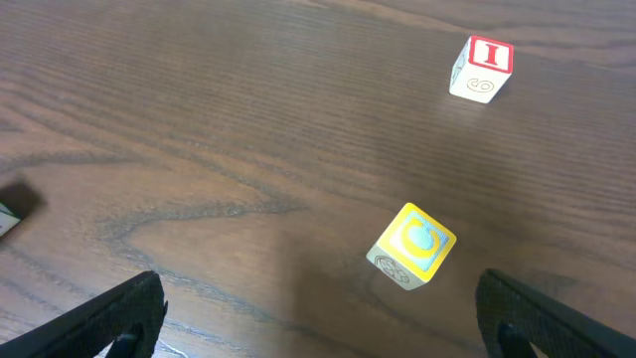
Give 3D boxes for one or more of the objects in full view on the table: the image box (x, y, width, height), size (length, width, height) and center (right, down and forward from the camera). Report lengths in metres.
1. yellow letter block: [367, 203, 89, 87], [0.032, 0.030, 0.030], [0.046, 0.038, 0.170] m

